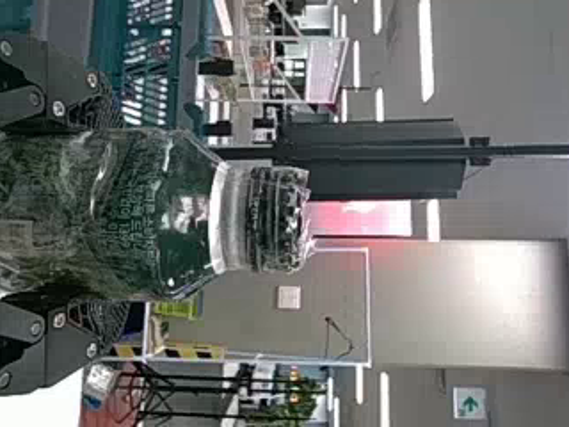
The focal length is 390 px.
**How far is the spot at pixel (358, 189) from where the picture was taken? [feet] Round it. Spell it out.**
Five feet.

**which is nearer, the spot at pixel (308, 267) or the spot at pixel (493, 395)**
The spot at pixel (308, 267).

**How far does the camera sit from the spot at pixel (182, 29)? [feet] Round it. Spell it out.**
Two feet.

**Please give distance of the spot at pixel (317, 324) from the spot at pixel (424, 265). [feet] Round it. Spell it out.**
Two feet.

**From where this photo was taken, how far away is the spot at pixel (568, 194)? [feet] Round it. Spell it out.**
Seven feet.

